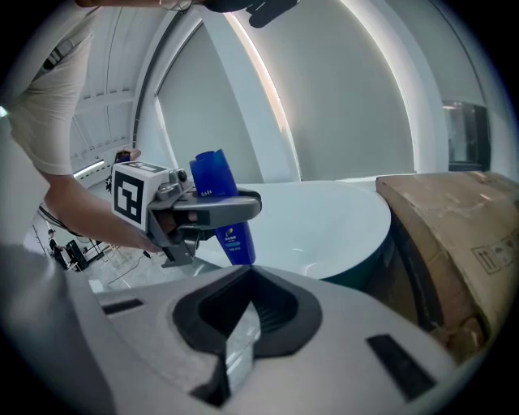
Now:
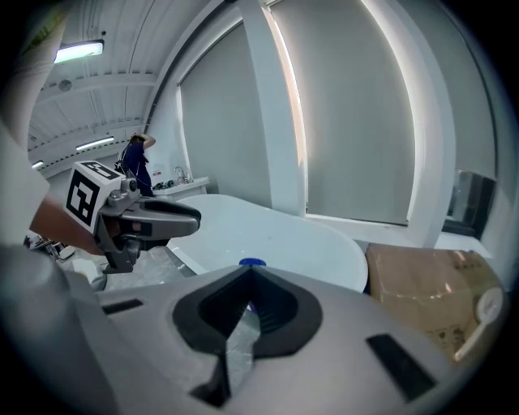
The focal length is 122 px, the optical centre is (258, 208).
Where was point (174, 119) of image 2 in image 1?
[158, 128]
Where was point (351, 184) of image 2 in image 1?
[340, 142]
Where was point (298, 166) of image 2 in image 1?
[282, 137]
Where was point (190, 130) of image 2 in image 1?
[174, 135]
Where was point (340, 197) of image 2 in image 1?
[333, 158]
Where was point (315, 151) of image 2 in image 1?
[295, 118]
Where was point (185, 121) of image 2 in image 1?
[168, 127]
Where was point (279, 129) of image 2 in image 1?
[253, 103]
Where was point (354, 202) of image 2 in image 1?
[349, 160]
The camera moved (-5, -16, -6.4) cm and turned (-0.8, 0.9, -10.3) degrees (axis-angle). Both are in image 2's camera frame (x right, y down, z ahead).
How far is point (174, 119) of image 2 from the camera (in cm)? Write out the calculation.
In image 1: (158, 128)
Lens distortion: too large to triangulate
Depth by eye ~ 142.9 cm
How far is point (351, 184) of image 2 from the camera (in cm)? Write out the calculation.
In image 1: (340, 142)
Lens distortion: too large to triangulate
Depth by eye ~ 68.1 cm
